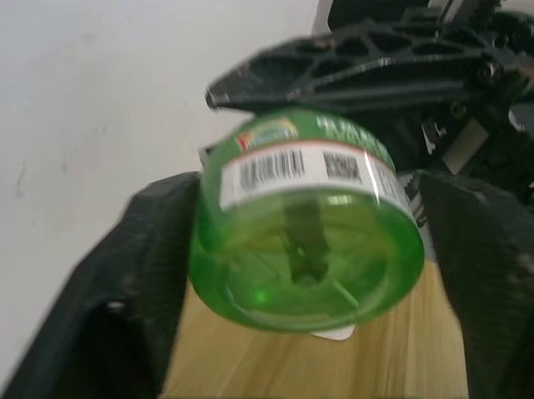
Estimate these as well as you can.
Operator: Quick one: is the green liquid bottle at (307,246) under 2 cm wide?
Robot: nope
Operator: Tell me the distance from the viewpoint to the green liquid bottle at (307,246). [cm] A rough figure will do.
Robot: 9
